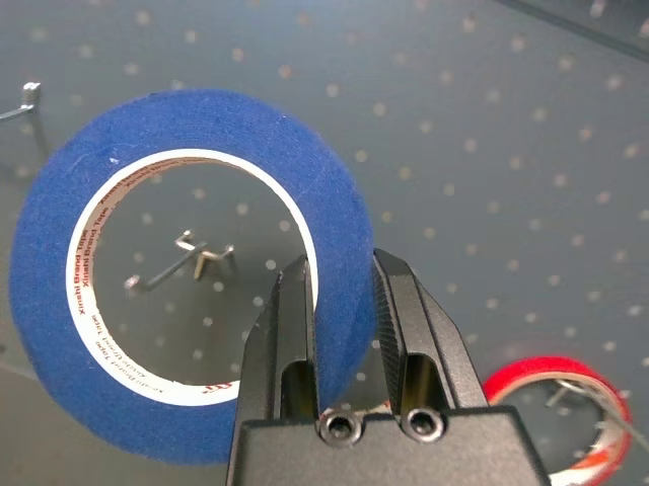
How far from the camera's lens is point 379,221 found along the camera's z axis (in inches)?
9.72

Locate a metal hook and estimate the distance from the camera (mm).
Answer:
[193, 253], 250 mm

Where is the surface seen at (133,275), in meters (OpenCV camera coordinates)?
(-0.119, 0.022, 0.255)

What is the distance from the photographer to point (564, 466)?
0.30 m

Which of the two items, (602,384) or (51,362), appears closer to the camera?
(51,362)

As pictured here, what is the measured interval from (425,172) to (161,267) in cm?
17.5

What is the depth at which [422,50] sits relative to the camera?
0.22m

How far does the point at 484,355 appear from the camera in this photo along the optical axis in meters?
0.27

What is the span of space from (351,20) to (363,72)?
28 mm

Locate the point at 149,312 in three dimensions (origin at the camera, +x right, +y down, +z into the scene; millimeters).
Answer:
(-113, 47, 265)

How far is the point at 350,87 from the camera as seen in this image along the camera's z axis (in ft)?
0.75

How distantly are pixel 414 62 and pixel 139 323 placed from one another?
0.24 meters

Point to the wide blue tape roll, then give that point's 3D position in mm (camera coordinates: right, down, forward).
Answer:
(62, 224), at (-79, -5, 121)

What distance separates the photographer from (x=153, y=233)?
0.810ft

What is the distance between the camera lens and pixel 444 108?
23.2 centimetres

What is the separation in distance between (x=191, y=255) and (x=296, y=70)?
0.13 metres

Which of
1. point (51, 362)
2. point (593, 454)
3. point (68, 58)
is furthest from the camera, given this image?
point (593, 454)

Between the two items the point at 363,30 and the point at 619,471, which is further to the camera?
the point at 619,471

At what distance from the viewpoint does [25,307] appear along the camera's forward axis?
120 mm
